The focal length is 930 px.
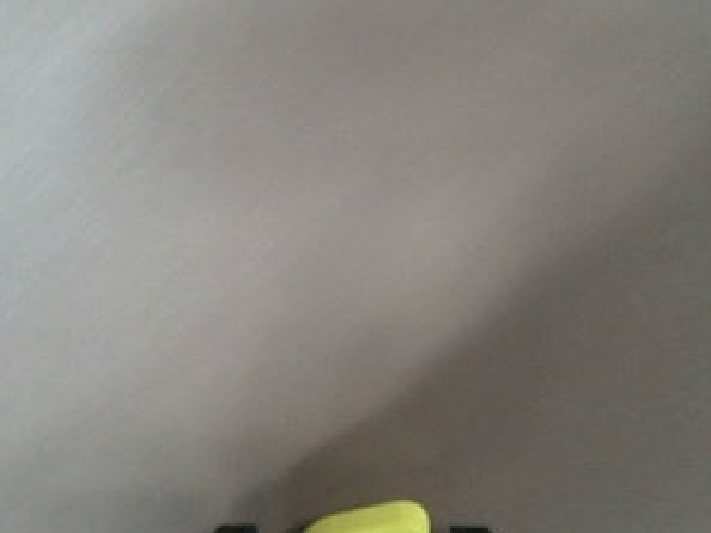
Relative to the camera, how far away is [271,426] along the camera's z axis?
0.165m

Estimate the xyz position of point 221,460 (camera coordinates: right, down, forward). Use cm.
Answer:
(-2.3, 3.4, 16.6)

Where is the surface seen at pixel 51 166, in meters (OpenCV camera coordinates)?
(-0.050, -0.017, 0.155)

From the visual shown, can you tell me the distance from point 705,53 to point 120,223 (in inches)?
4.01

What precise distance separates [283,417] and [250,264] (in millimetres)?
28

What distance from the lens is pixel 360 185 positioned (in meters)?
0.156

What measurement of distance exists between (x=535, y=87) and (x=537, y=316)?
40 millimetres

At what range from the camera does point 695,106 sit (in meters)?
0.153

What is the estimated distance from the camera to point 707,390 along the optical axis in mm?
164

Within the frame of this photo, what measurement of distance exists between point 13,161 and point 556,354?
3.83 inches

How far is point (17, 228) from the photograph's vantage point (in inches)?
6.19

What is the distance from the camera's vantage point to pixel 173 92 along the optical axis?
15.2 cm

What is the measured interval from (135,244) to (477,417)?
0.217ft

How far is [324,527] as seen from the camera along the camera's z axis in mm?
157

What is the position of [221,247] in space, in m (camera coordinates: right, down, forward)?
(-0.022, -0.003, 0.158)

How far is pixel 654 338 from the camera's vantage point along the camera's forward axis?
161 mm

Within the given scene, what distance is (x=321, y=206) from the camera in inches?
6.16
